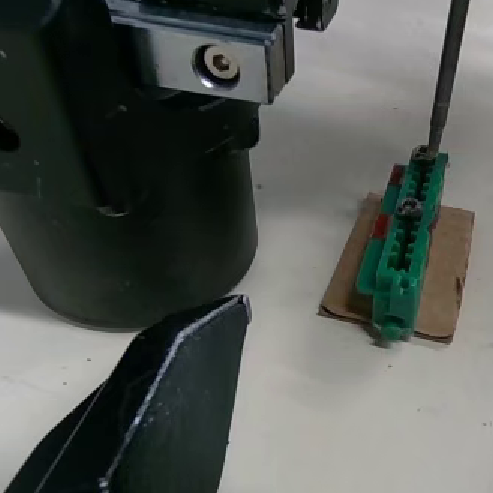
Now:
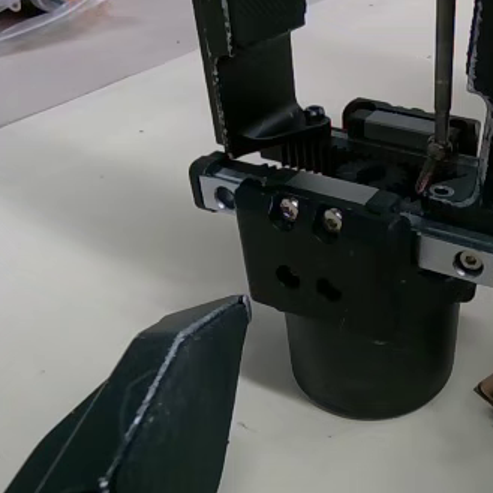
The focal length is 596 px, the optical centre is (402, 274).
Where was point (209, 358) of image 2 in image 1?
on the gripper
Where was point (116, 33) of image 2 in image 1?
out of view
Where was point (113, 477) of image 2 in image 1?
on the gripper
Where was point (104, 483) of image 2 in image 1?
on the gripper
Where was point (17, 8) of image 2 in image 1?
out of view
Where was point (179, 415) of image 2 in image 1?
on the gripper
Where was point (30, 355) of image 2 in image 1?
out of view
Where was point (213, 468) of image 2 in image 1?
on the gripper
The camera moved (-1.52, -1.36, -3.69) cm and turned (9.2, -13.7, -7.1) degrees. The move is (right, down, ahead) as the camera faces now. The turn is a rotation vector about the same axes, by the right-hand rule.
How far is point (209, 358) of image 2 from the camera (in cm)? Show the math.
Same point in image 1: it moves with the camera, so can't triangulate
Depth ≈ 8.4 cm
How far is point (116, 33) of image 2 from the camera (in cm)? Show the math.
Same point in image 1: out of view, so can't triangulate
Depth ≈ 42.5 cm
